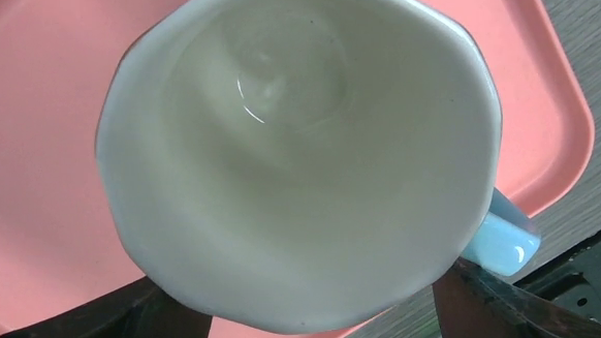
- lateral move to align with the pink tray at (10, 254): 0.154 metres to the left.
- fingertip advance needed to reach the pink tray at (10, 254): 0.036 metres.
